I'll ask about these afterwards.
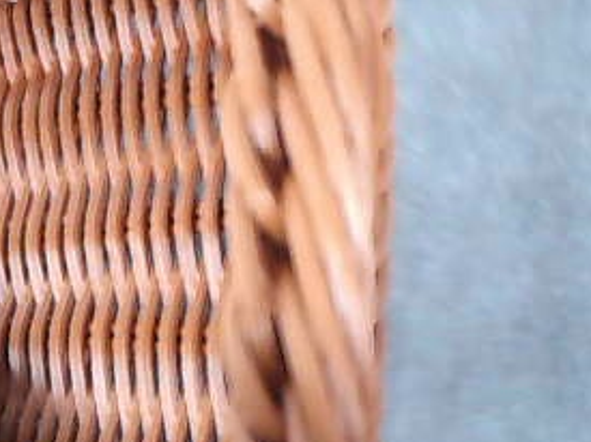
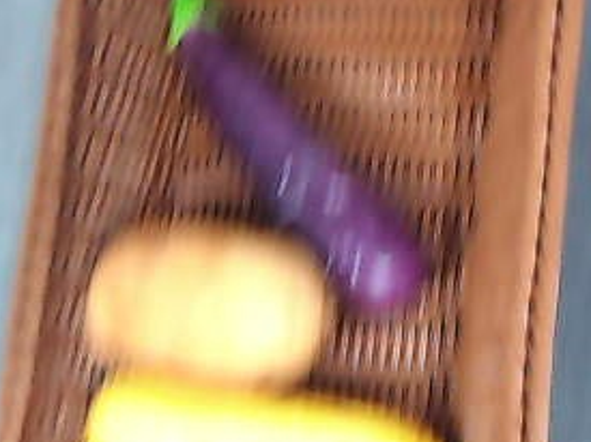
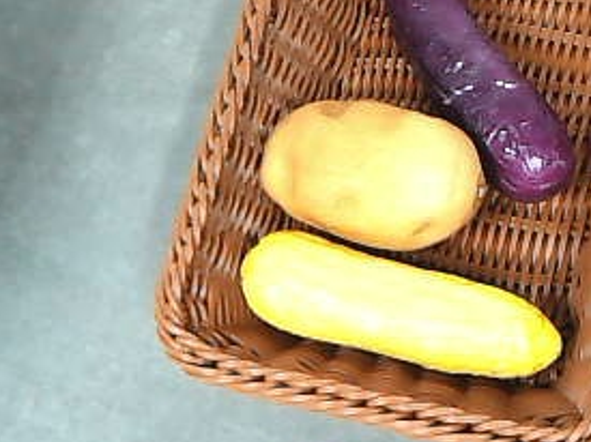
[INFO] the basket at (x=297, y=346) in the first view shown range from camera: 9.1 centimeters
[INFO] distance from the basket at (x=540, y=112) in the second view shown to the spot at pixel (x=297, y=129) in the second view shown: 8.7 centimeters
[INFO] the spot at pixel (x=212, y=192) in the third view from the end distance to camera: 19.2 centimeters
